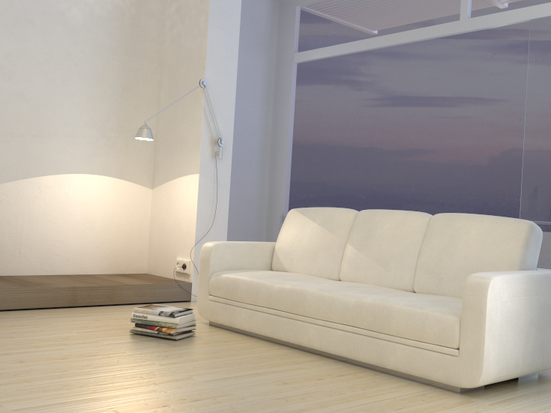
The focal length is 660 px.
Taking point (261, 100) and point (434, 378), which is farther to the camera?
point (261, 100)

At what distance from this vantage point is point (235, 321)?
4304 mm

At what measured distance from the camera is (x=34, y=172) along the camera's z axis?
5.33 metres

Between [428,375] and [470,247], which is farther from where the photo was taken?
[470,247]

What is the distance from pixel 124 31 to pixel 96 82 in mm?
560

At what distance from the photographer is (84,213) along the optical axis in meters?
5.66

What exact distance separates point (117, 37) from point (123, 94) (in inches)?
19.5

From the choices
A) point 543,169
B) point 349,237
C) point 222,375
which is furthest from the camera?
point 543,169

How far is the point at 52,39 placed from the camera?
540 centimetres

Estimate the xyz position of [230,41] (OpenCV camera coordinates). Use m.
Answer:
(-0.40, -1.45, 5.80)

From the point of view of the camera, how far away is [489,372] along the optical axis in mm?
3097

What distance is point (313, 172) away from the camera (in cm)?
1188

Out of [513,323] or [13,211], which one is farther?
[13,211]

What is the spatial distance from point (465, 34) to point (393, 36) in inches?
205

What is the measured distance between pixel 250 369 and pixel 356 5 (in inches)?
247

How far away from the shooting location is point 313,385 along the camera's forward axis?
10.2 feet

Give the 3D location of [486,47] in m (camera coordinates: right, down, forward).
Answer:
(3.62, -2.73, 11.60)

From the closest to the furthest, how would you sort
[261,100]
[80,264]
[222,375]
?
[222,375]
[80,264]
[261,100]

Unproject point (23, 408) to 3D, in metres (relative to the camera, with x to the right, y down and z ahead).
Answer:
(-0.94, 0.76, 2.45)

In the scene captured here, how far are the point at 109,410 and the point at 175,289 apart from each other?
9.80ft

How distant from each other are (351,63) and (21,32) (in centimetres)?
753

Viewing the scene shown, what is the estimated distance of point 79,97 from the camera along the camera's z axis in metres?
5.59

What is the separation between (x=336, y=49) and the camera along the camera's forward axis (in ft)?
26.3
